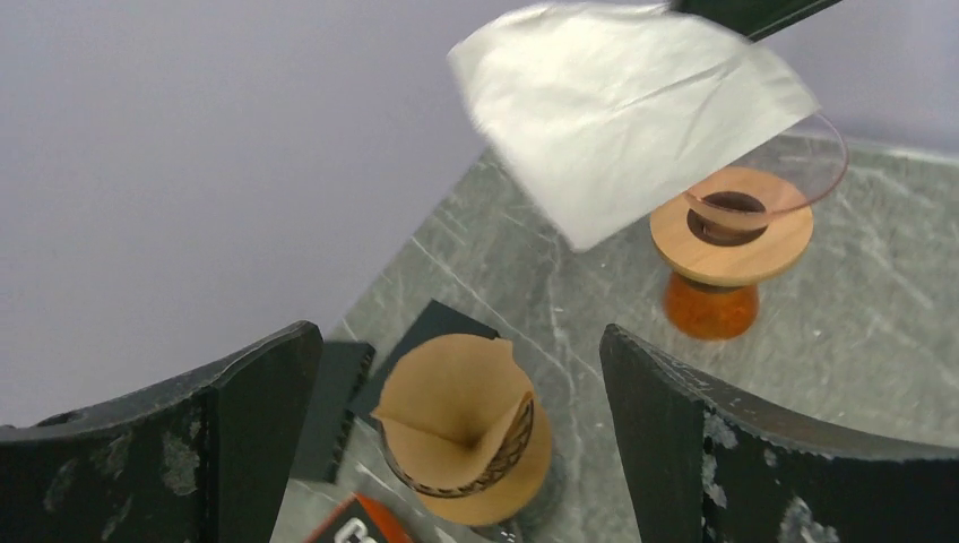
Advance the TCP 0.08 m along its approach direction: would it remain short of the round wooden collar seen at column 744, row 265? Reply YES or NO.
YES
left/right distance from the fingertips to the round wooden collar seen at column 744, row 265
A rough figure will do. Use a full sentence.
The left-right offset of the round wooden collar seen at column 744, row 265 with respect to the end effector is 0.21 m to the right.
